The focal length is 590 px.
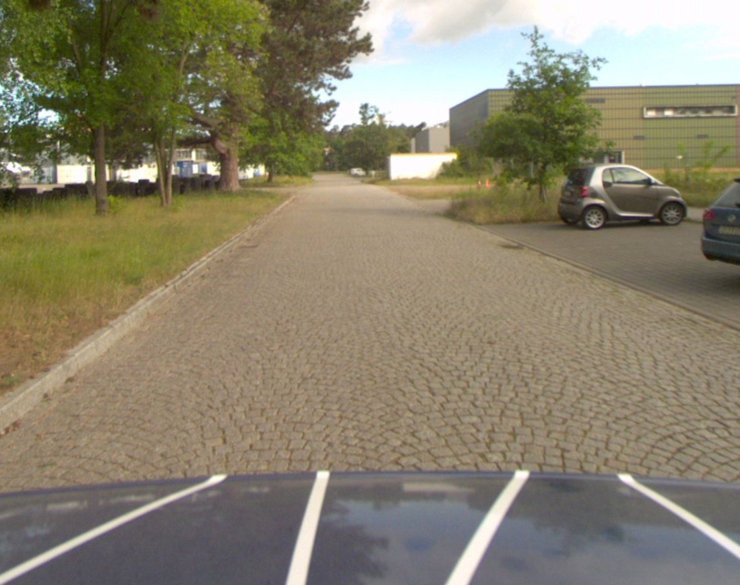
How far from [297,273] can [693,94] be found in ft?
243

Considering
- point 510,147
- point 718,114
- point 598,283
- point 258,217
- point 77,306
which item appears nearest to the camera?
point 77,306

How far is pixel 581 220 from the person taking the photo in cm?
1439

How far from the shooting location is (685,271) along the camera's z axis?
9.82 metres

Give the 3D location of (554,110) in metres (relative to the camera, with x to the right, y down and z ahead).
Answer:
(5.28, -5.28, 16.78)

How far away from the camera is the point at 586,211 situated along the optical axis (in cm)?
1433

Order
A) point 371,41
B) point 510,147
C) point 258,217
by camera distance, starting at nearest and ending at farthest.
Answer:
point 510,147, point 258,217, point 371,41

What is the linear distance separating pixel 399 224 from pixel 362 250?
17.2 feet

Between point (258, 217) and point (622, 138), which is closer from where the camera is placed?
point (258, 217)

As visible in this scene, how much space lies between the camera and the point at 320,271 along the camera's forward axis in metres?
9.74

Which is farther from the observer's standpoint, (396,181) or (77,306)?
(396,181)

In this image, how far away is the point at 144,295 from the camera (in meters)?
7.46

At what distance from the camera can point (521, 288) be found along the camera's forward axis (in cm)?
855

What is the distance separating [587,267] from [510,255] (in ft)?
6.25

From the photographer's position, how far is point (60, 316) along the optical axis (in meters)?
5.86

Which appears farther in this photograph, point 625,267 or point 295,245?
point 295,245

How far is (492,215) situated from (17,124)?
13886 mm

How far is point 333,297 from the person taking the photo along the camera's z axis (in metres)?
7.94

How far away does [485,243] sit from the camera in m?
13.8

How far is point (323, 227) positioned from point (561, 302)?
398 inches

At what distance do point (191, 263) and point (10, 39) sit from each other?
5391 mm

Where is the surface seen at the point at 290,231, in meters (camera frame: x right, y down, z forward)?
(-2.22, -1.68, 15.94)

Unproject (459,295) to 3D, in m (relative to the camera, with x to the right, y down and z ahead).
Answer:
(1.14, 0.00, 7.98)
